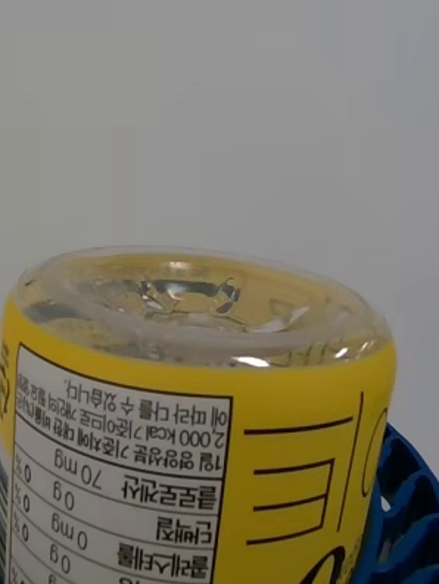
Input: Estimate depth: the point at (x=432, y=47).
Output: 41.1 cm.
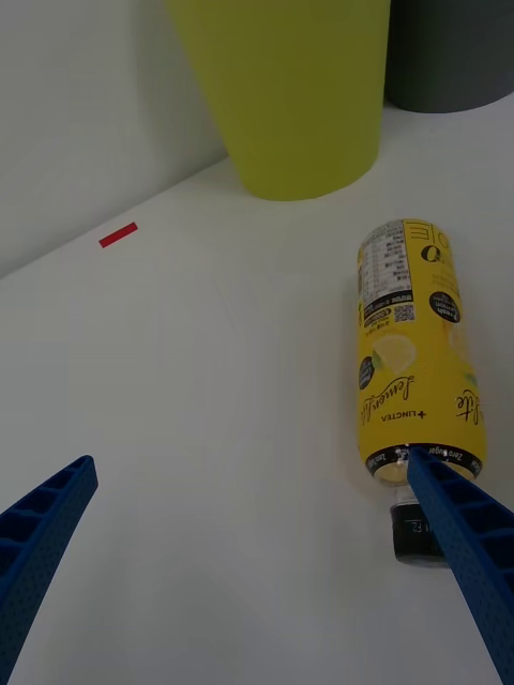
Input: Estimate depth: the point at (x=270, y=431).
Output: 27.5 cm.
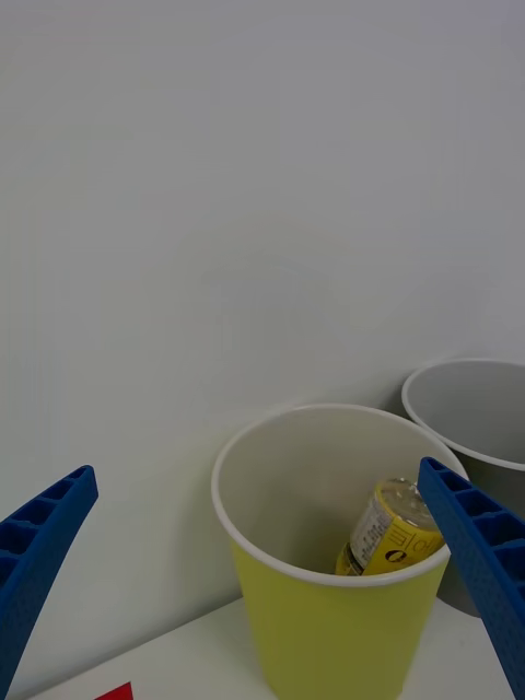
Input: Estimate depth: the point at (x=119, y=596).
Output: 43.6 cm.
